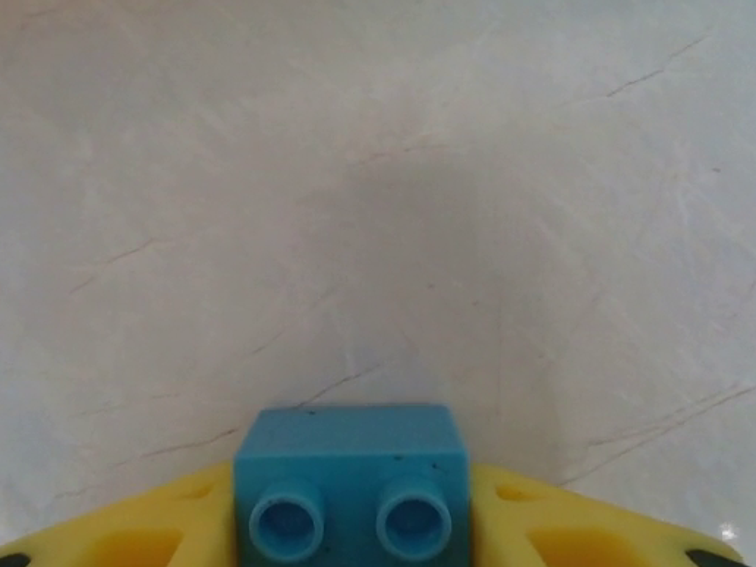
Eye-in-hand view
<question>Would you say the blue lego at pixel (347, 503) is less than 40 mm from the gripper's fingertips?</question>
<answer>yep</answer>
